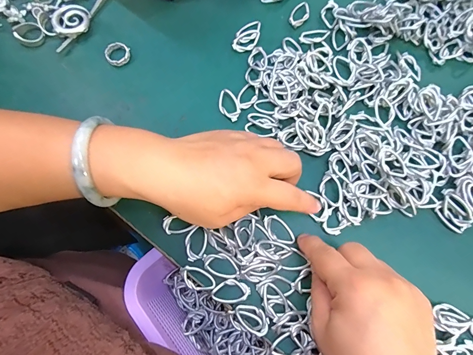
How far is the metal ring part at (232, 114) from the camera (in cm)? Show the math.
Opposite edges: (220, 94), (238, 116)
Actual size: about 2.9 cm
Size in the image = sqrt((238 - 220)^2 + (116 - 94)^2) = 28 px
Focal length: about 290 px
Distance = focal length * actual size / size in the image = 290 * 2.9 / 28 = 30.0 cm
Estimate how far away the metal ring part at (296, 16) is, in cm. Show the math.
Opposite edges: (308, 4), (289, 23)
Actual size: about 2.9 cm
Size in the image = sqrt((308 - 289)^2 + (23 - 4)^2) = 27 px
Distance = focal length * actual size / size in the image = 290 * 2.9 / 27 = 31.1 cm
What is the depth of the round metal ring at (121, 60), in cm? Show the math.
Opposite edges: (104, 54), (130, 54)
Actual size: about 2.8 cm
Size in the image = 130 - 104 = 26 px
Distance = focal length * actual size / size in the image = 290 * 2.8 / 26 = 31.2 cm
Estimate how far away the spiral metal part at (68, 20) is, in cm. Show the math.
Opposite edges: (50, 20), (90, 20)
Actual size: about 4.2 cm
Size in the image = 90 - 50 = 40 px
Distance = focal length * actual size / size in the image = 290 * 4.2 / 40 = 30.4 cm
